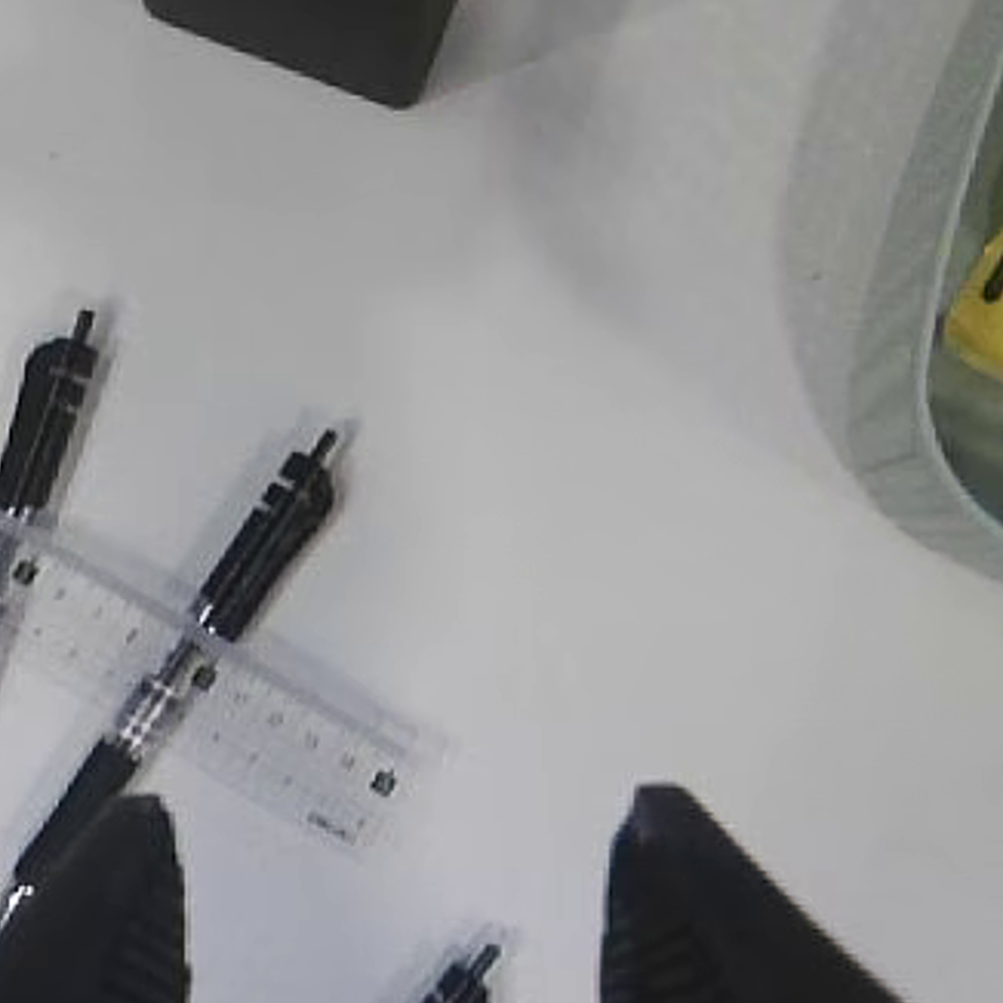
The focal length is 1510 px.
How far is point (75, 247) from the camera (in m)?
0.38
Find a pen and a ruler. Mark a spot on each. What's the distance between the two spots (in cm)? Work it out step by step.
Pen: pixel (63, 361), depth ≈ 36.9 cm
Ruler: pixel (315, 752), depth ≈ 35.9 cm
Offset across the image ≈ 11.3 cm
Depth offset = 36.9 − 35.9 = 1.0 cm
Total distance = √(offset across the image² + depth offset²) = √(11.3² + 1.0²) = 11.3 cm
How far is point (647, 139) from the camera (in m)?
0.38
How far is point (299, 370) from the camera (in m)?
0.38
